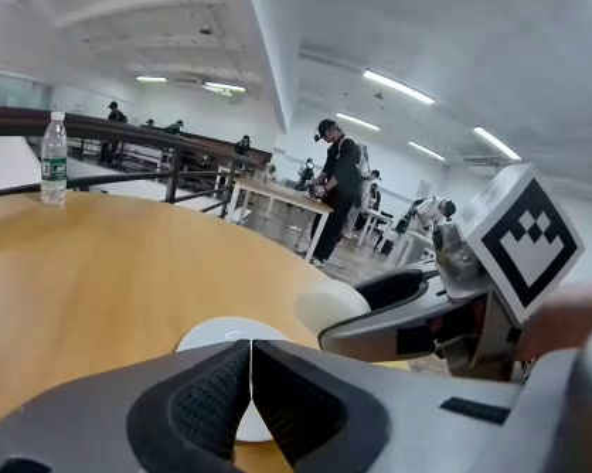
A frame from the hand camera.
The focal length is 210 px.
Prompt: Is the distance from the camera to the surface at (125,84) greater than the distance to the surface at (105,147)? Return a boolean.
Response: True

Prompt: Give a pixel on the disc, and its distance along the optical axis in metres.
Response: (215,334), 0.23 meters

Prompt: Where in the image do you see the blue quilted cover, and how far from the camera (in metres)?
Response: Not visible.

